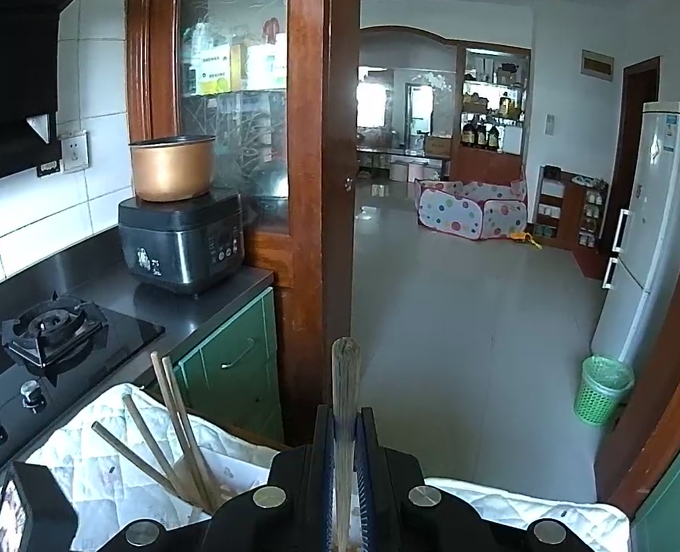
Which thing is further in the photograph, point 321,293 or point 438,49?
point 438,49

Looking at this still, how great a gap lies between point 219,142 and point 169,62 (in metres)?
0.318

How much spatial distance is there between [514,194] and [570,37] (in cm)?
189.0

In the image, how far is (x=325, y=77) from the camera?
0.913 m

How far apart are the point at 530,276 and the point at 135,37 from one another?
3.104 m

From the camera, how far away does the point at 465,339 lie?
222.3 centimetres

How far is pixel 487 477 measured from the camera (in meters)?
1.348

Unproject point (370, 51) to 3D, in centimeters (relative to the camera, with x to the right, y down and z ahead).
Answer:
(37.5, -284.6, 457.0)

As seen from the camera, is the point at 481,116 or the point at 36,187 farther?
the point at 481,116

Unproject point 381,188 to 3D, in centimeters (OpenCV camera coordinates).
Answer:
(50.9, -108.6, 496.3)

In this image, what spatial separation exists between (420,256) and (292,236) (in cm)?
238.2

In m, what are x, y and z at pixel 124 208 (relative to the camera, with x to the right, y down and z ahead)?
(-0.537, -0.180, 0.910)

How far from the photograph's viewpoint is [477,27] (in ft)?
12.312

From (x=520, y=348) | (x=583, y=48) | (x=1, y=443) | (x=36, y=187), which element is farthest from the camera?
(x=583, y=48)

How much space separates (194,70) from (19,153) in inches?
22.19

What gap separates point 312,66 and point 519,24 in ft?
13.083

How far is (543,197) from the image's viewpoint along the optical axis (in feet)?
12.535

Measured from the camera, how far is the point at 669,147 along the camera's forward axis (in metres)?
1.232

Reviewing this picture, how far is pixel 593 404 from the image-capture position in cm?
151.9

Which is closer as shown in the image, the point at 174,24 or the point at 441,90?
the point at 174,24

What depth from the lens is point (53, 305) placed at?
2.631 ft

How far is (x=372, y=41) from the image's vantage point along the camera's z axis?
4.493 meters

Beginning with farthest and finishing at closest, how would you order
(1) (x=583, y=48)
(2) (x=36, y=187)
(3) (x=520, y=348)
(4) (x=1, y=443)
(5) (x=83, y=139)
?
1. (1) (x=583, y=48)
2. (3) (x=520, y=348)
3. (5) (x=83, y=139)
4. (2) (x=36, y=187)
5. (4) (x=1, y=443)
